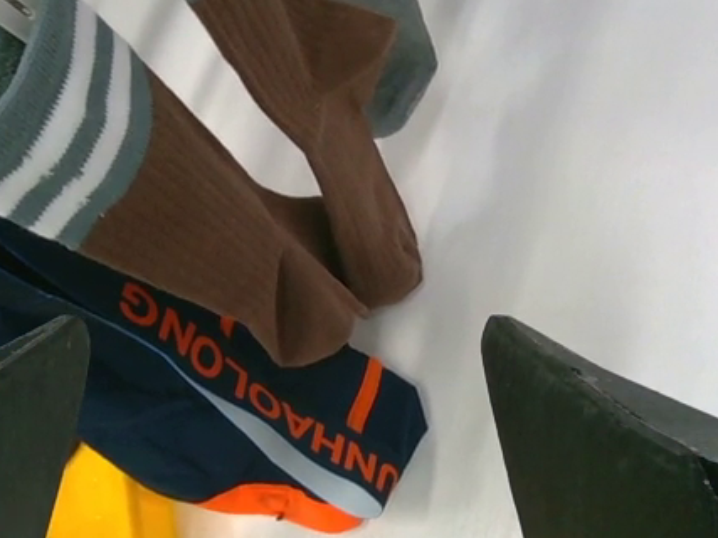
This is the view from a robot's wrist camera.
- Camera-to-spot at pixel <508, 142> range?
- Maybe 45.1 cm.
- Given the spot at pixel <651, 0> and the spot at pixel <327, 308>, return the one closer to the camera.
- Should be the spot at pixel <327, 308>.
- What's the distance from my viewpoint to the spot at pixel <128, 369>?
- Somewhere near 31.5 cm.
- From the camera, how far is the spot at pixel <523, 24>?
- 48.8 cm or so.
